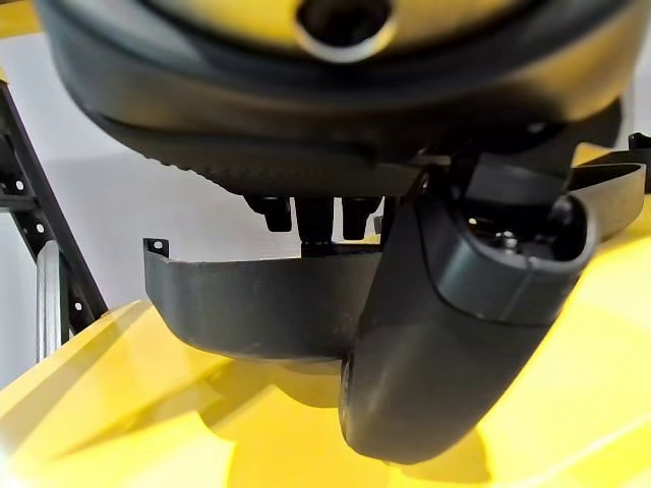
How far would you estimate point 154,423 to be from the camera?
0.13 metres

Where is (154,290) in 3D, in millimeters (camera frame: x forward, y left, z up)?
(121, 73, -14)

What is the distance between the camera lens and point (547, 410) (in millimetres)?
112

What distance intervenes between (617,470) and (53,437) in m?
0.22

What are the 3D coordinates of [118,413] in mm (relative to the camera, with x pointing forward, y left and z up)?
(141, 103, -74)

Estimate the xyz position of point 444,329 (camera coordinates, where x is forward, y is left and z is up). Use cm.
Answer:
(6.3, -2.1, -1.5)

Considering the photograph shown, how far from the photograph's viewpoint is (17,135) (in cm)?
44.1

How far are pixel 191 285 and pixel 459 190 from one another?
91mm

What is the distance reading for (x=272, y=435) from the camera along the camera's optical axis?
113mm

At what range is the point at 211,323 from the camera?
0.11 meters

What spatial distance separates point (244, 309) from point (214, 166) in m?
0.05

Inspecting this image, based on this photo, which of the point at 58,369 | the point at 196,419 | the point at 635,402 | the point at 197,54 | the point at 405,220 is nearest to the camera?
the point at 197,54

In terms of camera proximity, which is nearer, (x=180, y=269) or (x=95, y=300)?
(x=180, y=269)

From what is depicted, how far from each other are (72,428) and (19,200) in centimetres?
50.7

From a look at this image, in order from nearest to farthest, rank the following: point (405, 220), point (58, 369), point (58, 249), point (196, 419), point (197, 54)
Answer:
point (197, 54), point (405, 220), point (196, 419), point (58, 369), point (58, 249)

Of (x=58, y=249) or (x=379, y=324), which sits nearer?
(x=379, y=324)

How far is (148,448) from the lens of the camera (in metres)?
0.12

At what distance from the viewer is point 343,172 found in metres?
0.07

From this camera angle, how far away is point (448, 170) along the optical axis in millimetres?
62

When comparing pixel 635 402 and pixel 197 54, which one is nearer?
pixel 197 54

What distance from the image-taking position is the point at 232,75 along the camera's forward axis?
4.8cm

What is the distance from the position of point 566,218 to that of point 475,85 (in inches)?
1.30

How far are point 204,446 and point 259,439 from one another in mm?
22
